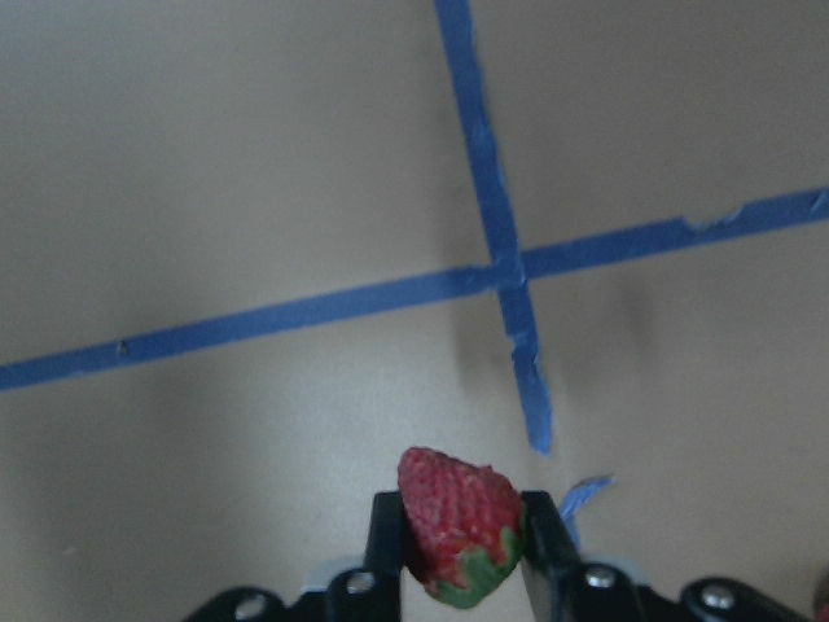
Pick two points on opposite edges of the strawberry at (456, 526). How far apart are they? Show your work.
Real size ~ 2.5 cm
Endpoints: (410, 530), (524, 521)
Apparent size = sqrt((524 - 410)**2 + (530 - 521)**2) = 114 px
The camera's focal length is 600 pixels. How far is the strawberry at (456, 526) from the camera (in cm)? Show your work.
Distance = focal length * real size / apparent size = 600 * 2.5 / 114 = 13.2 cm
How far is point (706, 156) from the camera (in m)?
0.174
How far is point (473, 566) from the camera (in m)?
0.127
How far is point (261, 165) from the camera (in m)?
0.192
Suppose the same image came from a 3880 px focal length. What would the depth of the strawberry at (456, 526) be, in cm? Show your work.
Distance = focal length * real size / apparent size = 3880 * 2.5 / 114 = 85.1 cm
